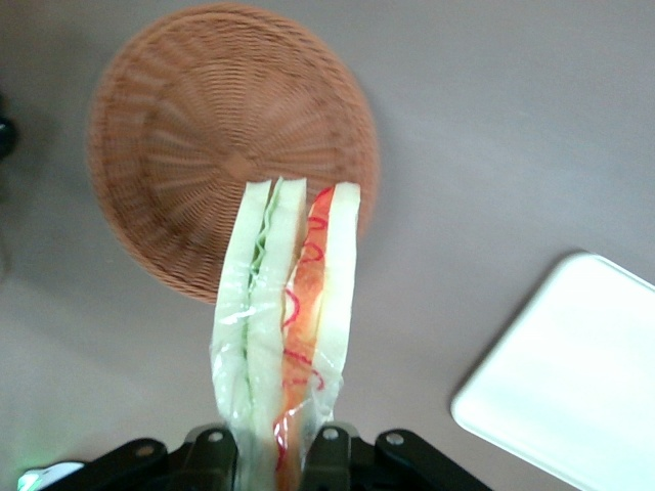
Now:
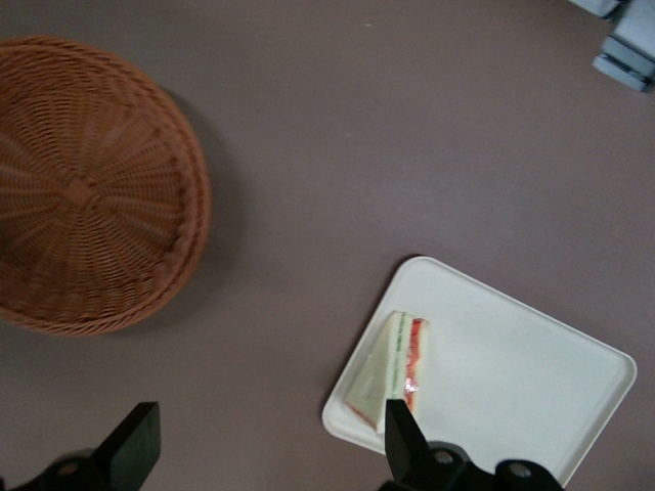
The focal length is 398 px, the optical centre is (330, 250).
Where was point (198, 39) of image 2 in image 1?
[369, 2]
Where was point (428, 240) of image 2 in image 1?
[597, 235]
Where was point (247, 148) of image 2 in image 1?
[409, 125]
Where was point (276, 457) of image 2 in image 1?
hidden
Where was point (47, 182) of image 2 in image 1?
[209, 153]
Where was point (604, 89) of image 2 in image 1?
out of view
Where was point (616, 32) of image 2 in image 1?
out of view
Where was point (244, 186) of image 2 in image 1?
[401, 165]
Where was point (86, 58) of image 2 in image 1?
[266, 26]
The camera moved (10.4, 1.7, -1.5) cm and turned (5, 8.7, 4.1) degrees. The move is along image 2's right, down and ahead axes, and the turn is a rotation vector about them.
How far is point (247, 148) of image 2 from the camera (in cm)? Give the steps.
In image 1: (409, 125)
Lens distortion: small
Corrected for the turn = (409, 125) rotated by (-5, -8.7, -4.1) degrees = (339, 161)
Shift in x = 339 - 247 = 92 px
Pixels from centre = 339 - 330 = 9 px
Depth = (focal length · move right - pixels from centre · move ahead) / shift = (398 · 10.4 - 9 · (-1.5)) / 92 = (4139.2 - (-13.5)) / 92 = 4152.7 / 92 = 45.1 cm
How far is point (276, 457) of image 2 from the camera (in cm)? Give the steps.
In image 1: hidden, so can't triangulate
Depth by eye ≈ 52.6 cm
